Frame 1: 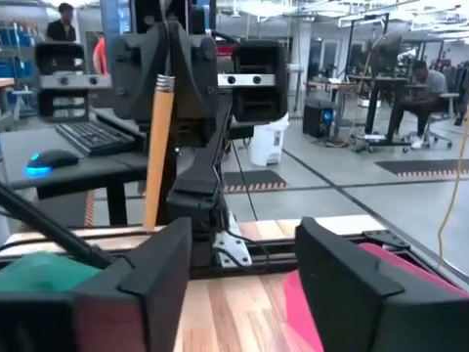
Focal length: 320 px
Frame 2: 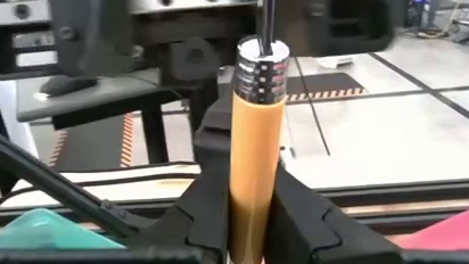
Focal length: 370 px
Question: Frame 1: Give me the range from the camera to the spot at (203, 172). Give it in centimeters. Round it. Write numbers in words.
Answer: forty-nine centimetres

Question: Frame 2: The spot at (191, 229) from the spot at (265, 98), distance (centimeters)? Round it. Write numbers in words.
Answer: three centimetres

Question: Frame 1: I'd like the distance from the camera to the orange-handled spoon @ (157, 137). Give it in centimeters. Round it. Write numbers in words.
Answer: eighteen centimetres

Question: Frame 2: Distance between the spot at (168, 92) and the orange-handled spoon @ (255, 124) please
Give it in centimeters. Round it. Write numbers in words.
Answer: seventy-three centimetres

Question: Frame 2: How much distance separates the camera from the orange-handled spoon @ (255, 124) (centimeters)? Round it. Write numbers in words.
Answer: eight centimetres

